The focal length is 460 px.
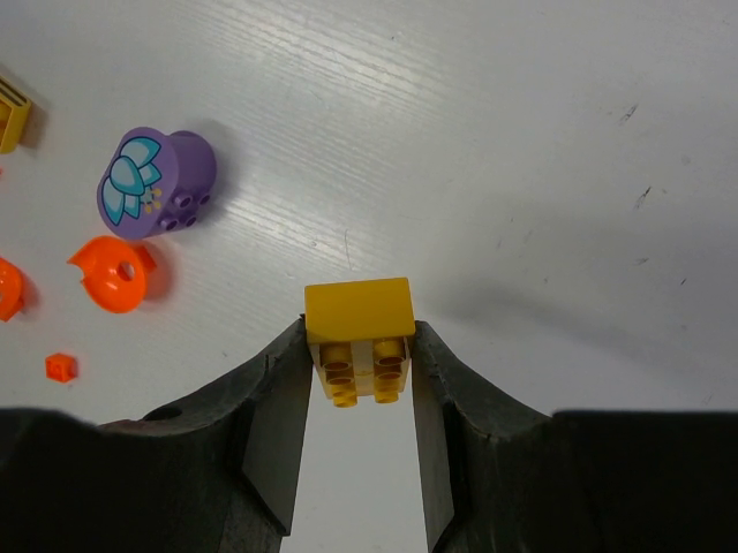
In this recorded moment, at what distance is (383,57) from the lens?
21.4 cm

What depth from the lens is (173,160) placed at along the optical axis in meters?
0.223

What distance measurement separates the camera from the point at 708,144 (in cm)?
18.8

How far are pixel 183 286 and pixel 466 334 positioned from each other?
171 millimetres

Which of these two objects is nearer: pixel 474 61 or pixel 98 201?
pixel 474 61

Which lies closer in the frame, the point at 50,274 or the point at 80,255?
the point at 80,255

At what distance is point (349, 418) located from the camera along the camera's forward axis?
0.266m

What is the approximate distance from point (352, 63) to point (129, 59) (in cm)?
13.0

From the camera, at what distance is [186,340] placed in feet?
0.935

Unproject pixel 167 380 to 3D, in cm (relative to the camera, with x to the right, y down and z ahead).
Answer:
(-13.9, 7.0, 29.7)

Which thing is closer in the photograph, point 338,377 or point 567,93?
point 338,377

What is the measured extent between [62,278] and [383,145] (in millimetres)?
236

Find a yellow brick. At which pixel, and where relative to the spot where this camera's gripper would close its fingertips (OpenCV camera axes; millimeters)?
(360,305), offset (0, -9, -16)

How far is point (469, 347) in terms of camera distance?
9.31 inches

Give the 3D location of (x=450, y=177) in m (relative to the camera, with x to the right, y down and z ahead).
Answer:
(0.035, -0.046, 0.219)

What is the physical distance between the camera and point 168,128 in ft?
0.830

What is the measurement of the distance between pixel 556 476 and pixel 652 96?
0.674ft

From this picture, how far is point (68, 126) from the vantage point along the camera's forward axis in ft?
0.888
